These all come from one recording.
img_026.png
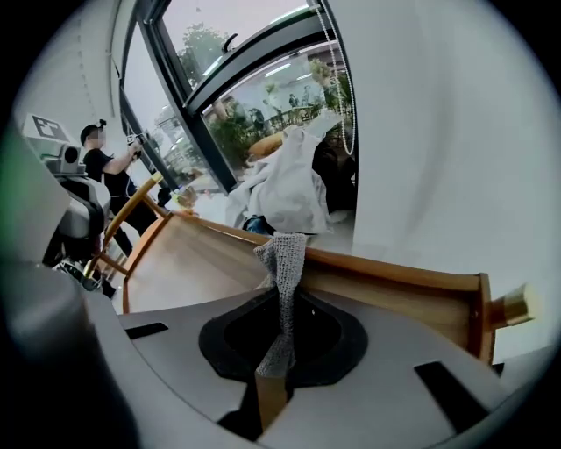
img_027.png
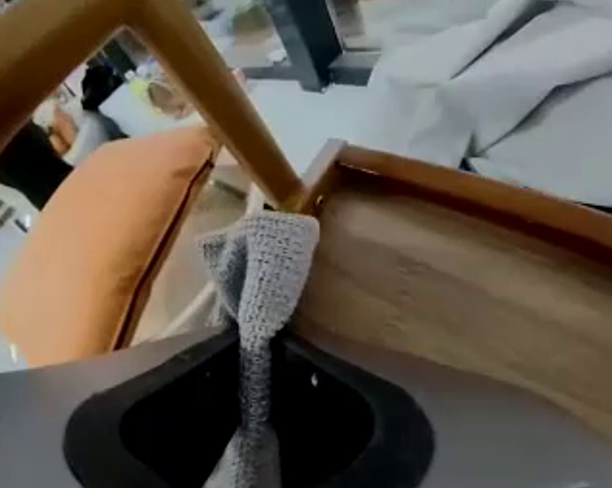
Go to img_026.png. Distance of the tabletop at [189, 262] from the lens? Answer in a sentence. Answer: The distance from the camera to the tabletop at [189, 262] comes out to 7.2 inches.
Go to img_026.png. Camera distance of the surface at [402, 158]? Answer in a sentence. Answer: From the lens, the surface at [402, 158] is about 5.5 inches away.
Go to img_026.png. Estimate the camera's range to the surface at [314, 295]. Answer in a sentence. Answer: The surface at [314, 295] lies at roughly 3.2 inches from the camera.
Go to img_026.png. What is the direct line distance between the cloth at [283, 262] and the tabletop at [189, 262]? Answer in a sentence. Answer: Going straight from the cloth at [283, 262] to the tabletop at [189, 262] covers 7.1 inches.
